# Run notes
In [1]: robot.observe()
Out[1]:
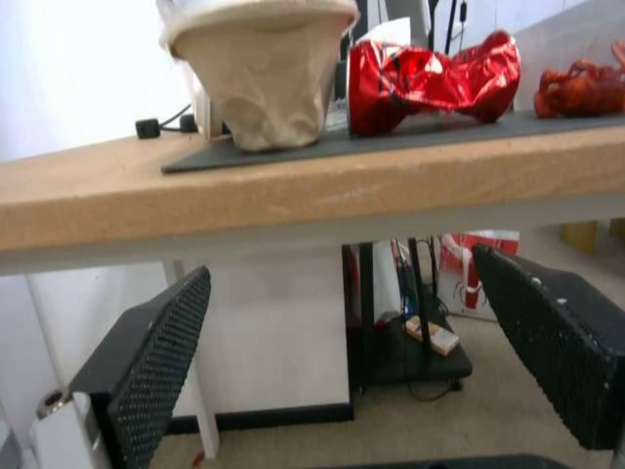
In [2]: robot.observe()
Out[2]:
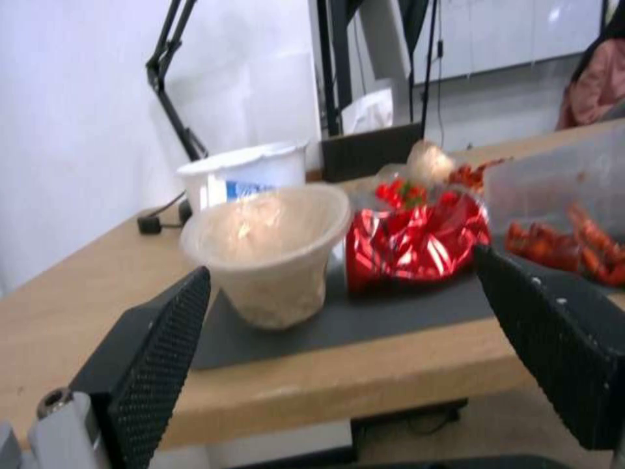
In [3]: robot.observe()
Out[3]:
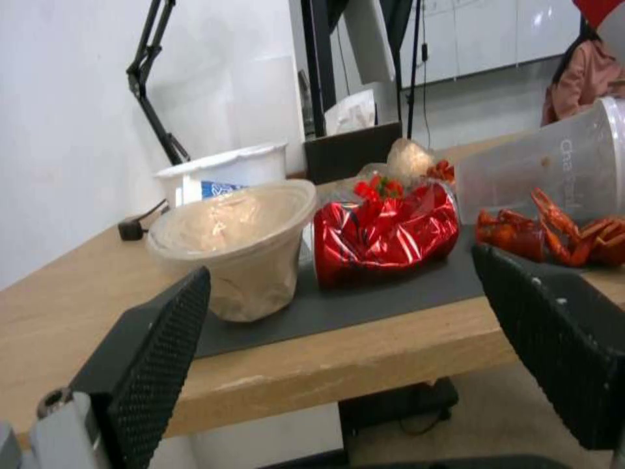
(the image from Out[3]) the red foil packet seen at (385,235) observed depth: 279 millimeters.
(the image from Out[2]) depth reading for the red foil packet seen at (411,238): 285 millimeters.
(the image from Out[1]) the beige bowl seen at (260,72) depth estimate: 186 millimeters.
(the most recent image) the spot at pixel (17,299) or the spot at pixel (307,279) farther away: The spot at pixel (17,299).
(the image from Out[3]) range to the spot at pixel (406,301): 243 millimeters.
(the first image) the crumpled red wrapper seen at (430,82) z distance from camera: 229 millimeters.
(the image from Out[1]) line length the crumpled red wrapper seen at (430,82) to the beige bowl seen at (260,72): 123 millimeters.
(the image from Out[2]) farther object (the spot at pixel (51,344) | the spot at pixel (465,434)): The spot at pixel (465,434).
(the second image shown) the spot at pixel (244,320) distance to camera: 281 millimeters.
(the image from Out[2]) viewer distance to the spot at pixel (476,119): 2860 millimeters.
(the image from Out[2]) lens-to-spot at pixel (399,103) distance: 2627 millimeters.
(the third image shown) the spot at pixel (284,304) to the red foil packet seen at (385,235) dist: 98 millimeters.
